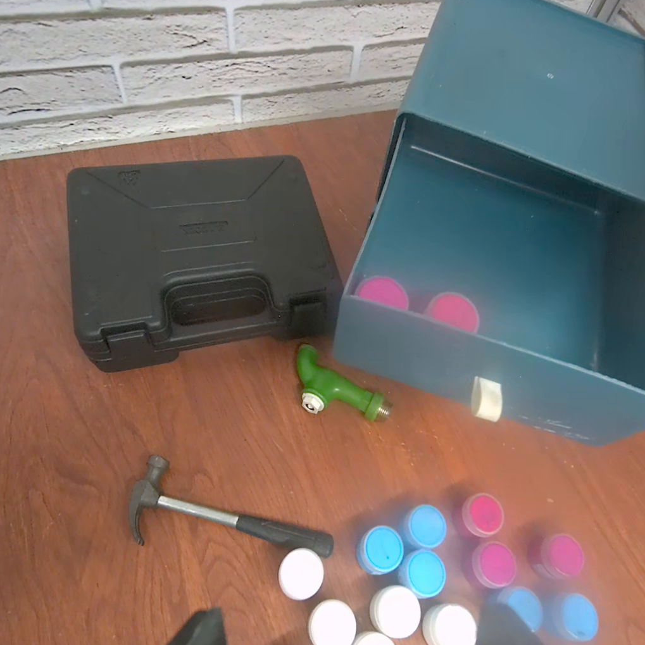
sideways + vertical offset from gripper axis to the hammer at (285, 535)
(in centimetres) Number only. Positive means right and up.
(-5.8, -18.1)
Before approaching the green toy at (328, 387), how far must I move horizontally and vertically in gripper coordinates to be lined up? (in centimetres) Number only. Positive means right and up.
(-2.5, -10.1)
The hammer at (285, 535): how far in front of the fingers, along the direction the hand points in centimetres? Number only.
20.0
